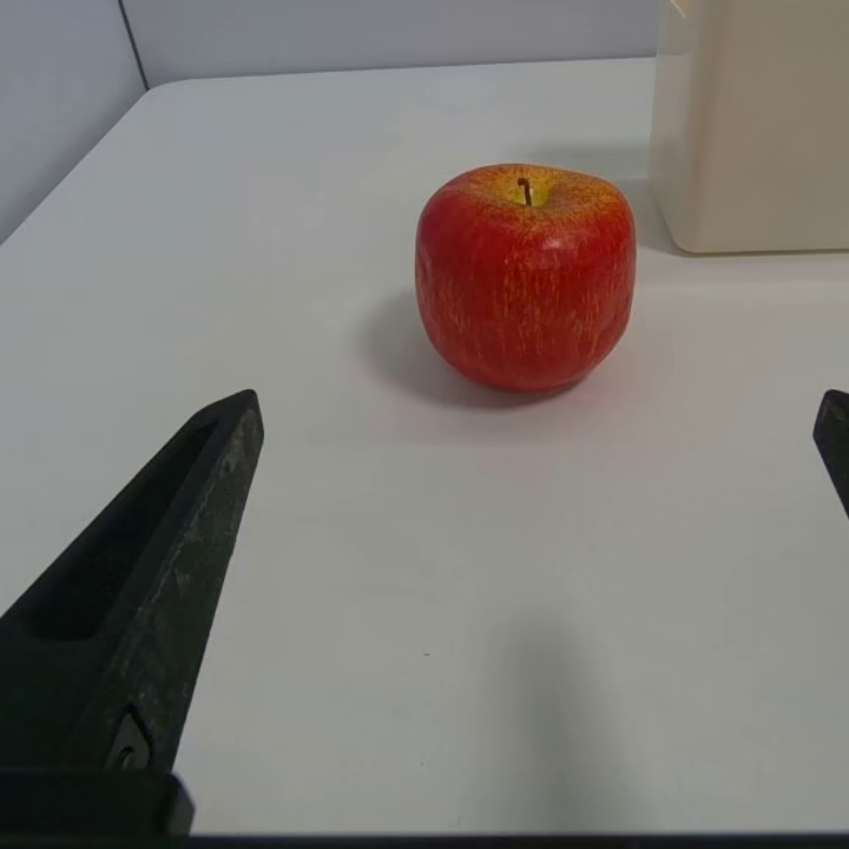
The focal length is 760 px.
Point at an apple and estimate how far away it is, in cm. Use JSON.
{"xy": [527, 277], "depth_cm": 22.6}
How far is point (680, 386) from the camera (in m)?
0.273
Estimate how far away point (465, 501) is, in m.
0.235
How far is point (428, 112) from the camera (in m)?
0.502
